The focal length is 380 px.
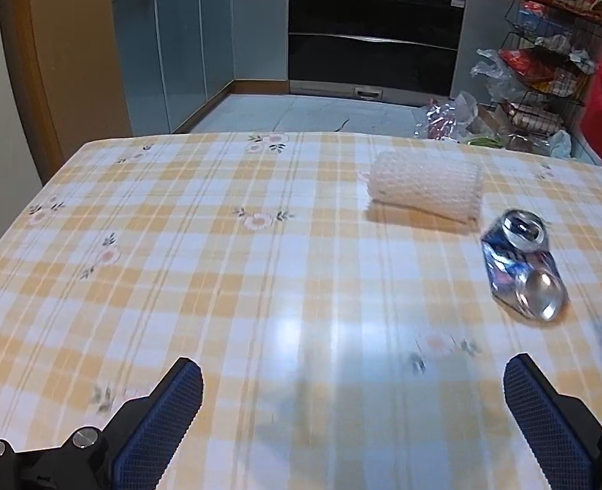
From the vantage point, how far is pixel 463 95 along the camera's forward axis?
1349 mm

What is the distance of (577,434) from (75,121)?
3.476ft

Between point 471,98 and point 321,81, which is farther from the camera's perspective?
point 321,81

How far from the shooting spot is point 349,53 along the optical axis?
179.8 centimetres

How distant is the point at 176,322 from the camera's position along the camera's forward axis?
0.296 metres

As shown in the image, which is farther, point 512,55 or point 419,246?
point 512,55

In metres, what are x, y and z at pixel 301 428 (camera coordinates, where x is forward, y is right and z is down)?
(0.228, -0.003, 0.121)

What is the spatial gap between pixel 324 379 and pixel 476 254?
0.661ft

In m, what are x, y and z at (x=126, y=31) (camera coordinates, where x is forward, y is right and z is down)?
(0.995, -0.600, -0.692)

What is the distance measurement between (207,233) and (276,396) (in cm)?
19.2

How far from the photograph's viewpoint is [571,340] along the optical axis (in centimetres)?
26.0

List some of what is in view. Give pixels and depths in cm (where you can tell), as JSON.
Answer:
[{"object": "white foam net sleeve", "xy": [423, 192]}, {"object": "yellow checked tablecloth", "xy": [232, 285], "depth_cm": 32.5}]

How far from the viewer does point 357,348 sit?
27.4cm

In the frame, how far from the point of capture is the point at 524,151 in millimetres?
1215

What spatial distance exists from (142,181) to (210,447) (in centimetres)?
35.8

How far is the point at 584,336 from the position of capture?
26.1 centimetres

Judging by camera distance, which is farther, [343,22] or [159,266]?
[343,22]

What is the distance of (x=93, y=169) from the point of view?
499 mm
